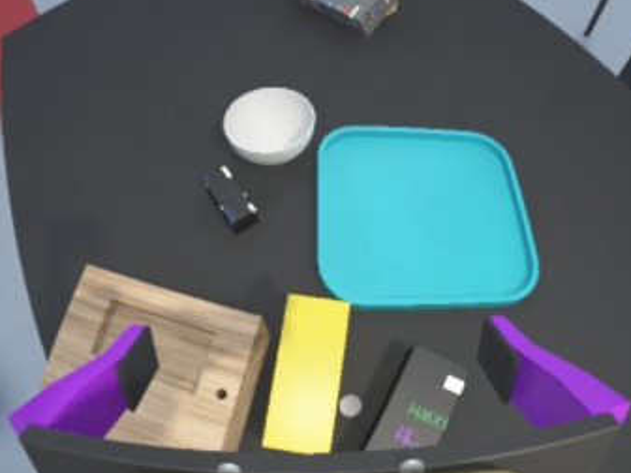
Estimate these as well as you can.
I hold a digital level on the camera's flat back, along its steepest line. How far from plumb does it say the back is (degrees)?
63

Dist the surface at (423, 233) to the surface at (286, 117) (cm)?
19.6

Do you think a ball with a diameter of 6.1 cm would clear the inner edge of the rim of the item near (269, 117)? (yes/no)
Yes

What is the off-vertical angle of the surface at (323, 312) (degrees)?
90

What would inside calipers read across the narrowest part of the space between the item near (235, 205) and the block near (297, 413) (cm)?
9.2

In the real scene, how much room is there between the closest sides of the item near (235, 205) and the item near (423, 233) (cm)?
5.8

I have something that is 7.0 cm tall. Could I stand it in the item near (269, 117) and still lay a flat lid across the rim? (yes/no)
No

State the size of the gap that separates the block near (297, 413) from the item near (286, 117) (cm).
13.8

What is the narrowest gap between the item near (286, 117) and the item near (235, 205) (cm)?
1.9

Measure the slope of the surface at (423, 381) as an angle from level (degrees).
0

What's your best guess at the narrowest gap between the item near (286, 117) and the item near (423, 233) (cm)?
1.5

